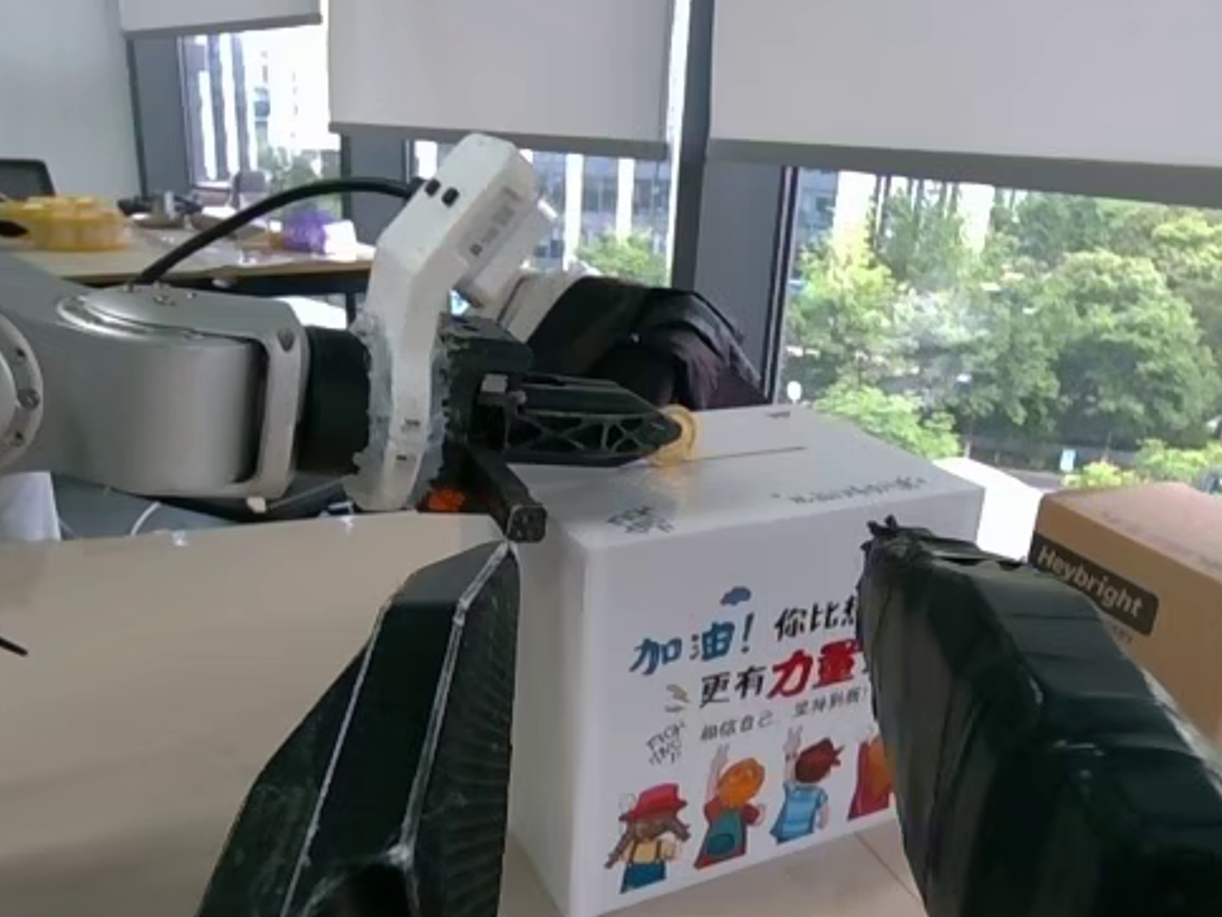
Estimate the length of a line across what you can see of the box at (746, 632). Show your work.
Actual size ≈ 17.1 cm
Edge pixels: (737, 869), (755, 410)
Size in pixels = sqrt((755 - 737)^2 + (869 - 410)^2) = 459 px
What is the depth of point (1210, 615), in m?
0.429
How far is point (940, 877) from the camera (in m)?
0.077
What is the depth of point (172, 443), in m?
0.259
